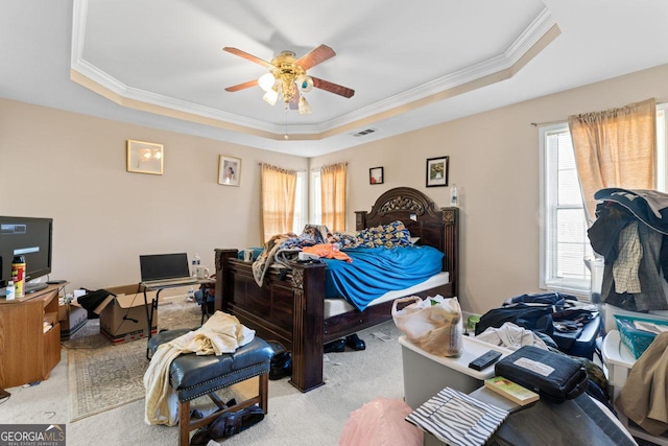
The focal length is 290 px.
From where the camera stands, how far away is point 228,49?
2.17 meters

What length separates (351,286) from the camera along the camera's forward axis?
2533mm

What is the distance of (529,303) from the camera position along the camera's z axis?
2.43m

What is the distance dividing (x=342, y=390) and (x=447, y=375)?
1.24m

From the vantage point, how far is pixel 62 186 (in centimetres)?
372

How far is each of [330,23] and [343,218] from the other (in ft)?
11.6

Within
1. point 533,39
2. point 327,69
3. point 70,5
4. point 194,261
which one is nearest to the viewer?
point 70,5

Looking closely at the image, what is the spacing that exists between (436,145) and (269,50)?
102 inches

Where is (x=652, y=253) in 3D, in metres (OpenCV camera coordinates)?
(1.81, 0.17, 1.67)

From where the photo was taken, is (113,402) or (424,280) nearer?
(113,402)

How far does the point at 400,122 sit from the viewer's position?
4176 mm

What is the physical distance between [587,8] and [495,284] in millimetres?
2759

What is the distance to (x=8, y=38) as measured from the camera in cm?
222

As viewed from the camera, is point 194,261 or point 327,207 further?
point 327,207

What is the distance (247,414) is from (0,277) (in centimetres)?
217

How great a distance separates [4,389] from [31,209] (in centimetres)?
235

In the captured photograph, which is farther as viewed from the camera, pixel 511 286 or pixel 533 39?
pixel 511 286

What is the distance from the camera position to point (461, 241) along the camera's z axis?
394 cm

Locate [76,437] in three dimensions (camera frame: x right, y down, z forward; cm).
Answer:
(-145, 121, 166)

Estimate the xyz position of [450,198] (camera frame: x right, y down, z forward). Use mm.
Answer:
(1600, -330, 4043)

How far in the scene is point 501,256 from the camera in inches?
141

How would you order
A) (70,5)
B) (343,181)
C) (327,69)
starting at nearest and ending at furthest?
(70,5), (327,69), (343,181)

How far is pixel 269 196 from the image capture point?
18.5 feet
